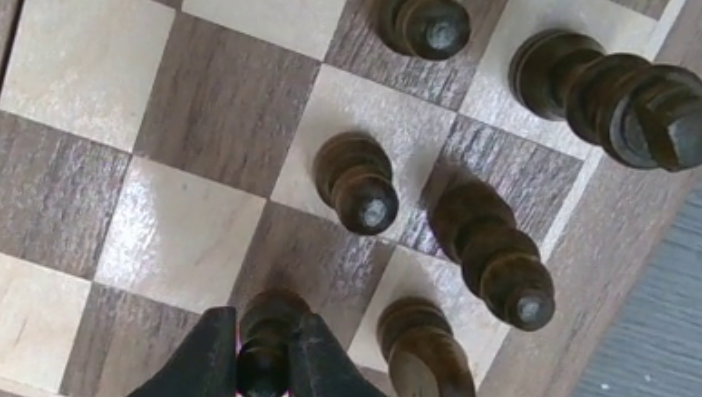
The distance between the lens and point (305, 347) is 0.12m.
Measured point to point, point (429, 388) and point (305, 347) are 0.04m apart.
Point (429, 388) is at a depth of 0.15m.
In this image, the depth of point (528, 185) is roughly 0.17m.
